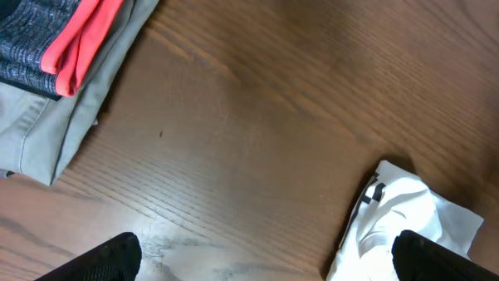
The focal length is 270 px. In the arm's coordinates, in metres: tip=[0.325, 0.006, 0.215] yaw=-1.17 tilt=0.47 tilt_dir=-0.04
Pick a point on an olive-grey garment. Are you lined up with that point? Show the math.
Olive-grey garment: pixel (71, 116)
Going straight down, the gripper lands at: (225, 171)
Offset right in the picture: about -0.147 m
Offset up in the picture: about 0.058 m
Picture right, in the arm's axes = (cos(yaw), sin(yaw)) = (cos(-1.17), sin(-1.17)) = (0.390, -0.921)
Picture up, in the arm's axes = (-sin(yaw), cos(yaw)) = (0.921, 0.390)
Move = offset right * picture right + offset up * picture up = -0.147 * (0.390, -0.921) + 0.058 * (0.921, 0.390) = (-0.004, 0.158) m
Goal = tip + move = (0.325, 0.006) + (-0.004, 0.158) = (0.321, 0.164) m
Distance to move = sqrt((-0.004)^2 + 0.158^2) = 0.158 m
Lined up (within 0.02 m)? 0.158 >= 0.02, so no
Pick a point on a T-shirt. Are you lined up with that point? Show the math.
T-shirt: pixel (412, 220)
Going straight down, the gripper lands at: (225, 171)
Offset right in the picture: about 0.201 m
Offset up in the picture: about -0.051 m
Picture right, in the arm's axes = (cos(yaw), sin(yaw)) = (cos(-1.17), sin(-1.17)) = (0.390, -0.921)
Picture up, in the arm's axes = (-sin(yaw), cos(yaw)) = (0.921, 0.390)
Move = offset right * picture right + offset up * picture up = 0.201 * (0.390, -0.921) + (-0.051) * (0.921, 0.390) = (0.031, -0.205) m
Goal = tip + move = (0.325, 0.006) + (0.031, -0.205) = (0.356, -0.199) m
Distance to move = sqrt(0.031^2 + (-0.205)^2) = 0.207 m
Lined up (within 0.02 m)? 0.207 >= 0.02, so no
